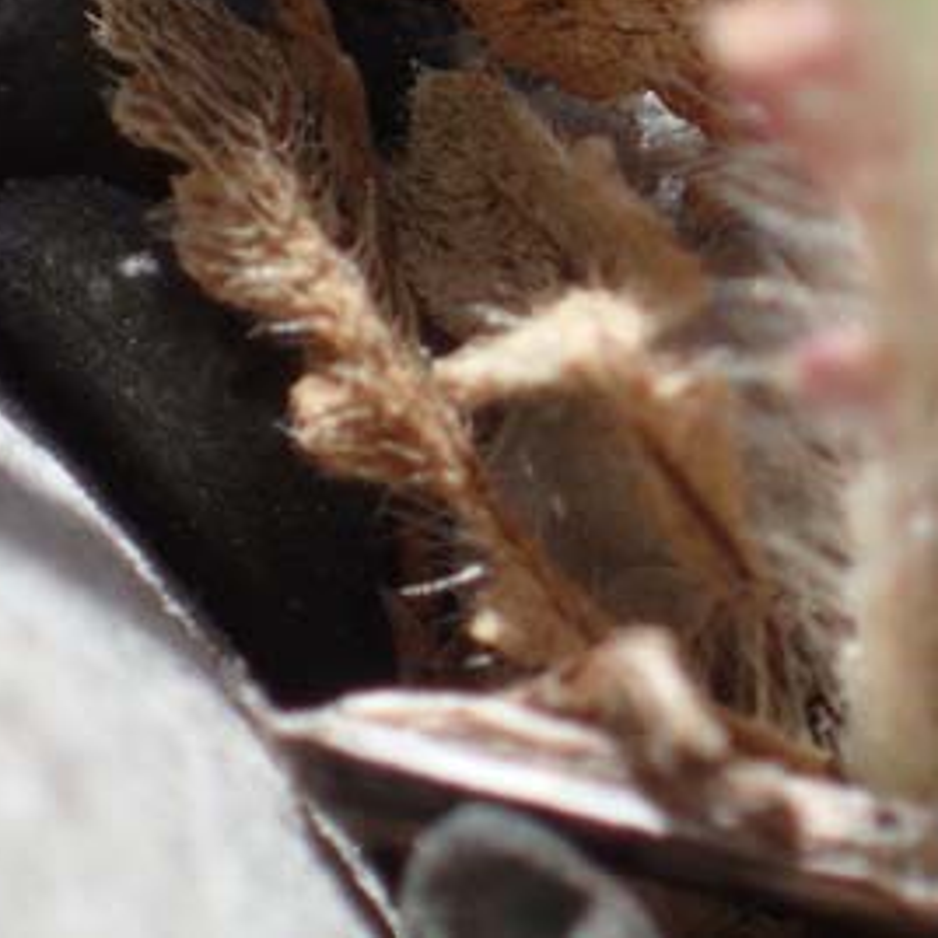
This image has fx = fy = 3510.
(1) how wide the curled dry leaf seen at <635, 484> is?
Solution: 0.005 metres
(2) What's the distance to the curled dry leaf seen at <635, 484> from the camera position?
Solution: 0.074 metres
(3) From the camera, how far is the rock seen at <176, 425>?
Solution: 0.083 metres
